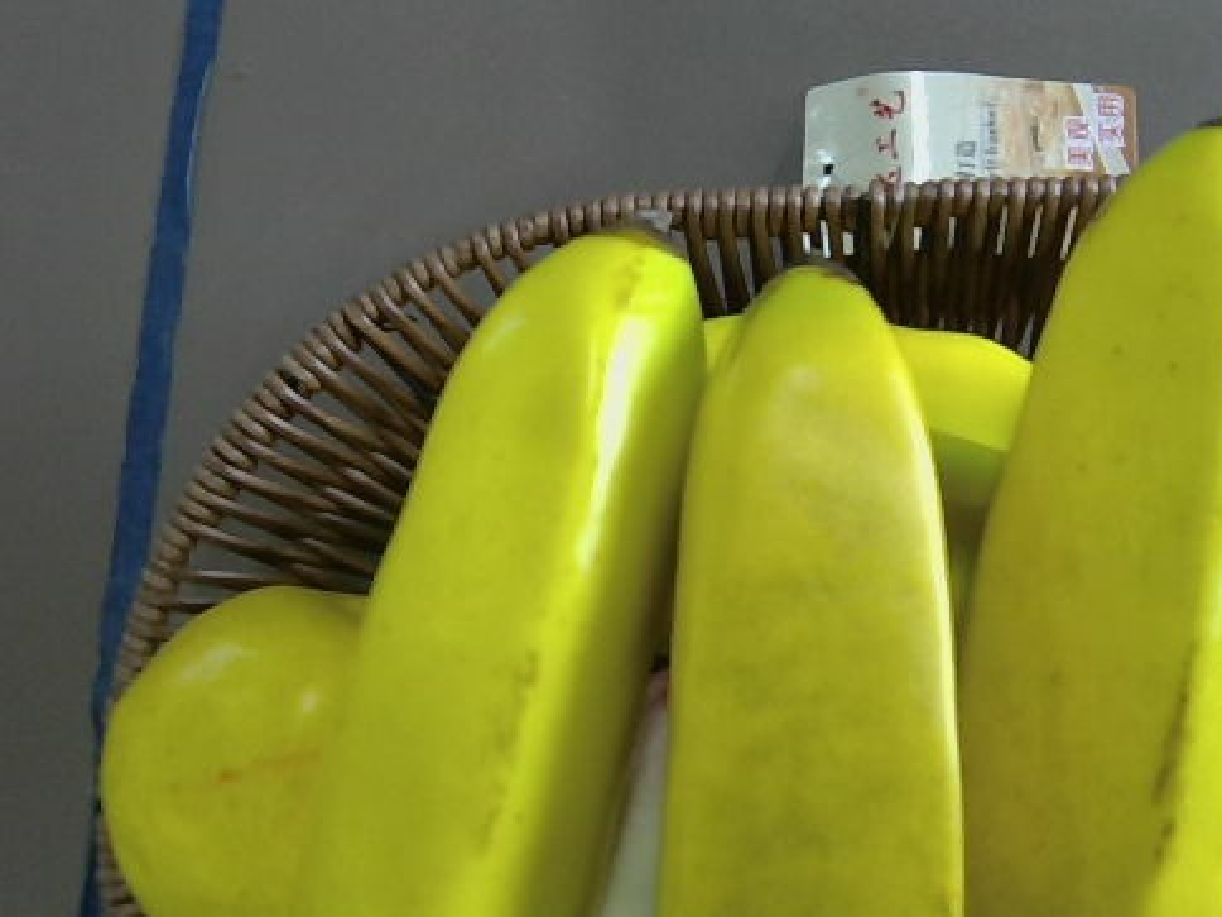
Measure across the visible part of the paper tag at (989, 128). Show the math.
Physical size ≈ 7.2 cm
Edges: (806, 128), (1134, 128)
Size in the image = 1134 - 806 = 328 px
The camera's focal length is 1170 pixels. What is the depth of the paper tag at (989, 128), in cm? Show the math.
Distance = focal length · physical size / size in the image = 1170 · 7.2 / 328 = 25.7 cm
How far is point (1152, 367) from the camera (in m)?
0.161
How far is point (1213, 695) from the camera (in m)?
0.147
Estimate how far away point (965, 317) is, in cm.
23.4
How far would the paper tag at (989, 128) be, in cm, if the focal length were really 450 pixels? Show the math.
Distance = focal length · physical size / size in the image = 450 · 7.2 / 328 = 9.9 cm
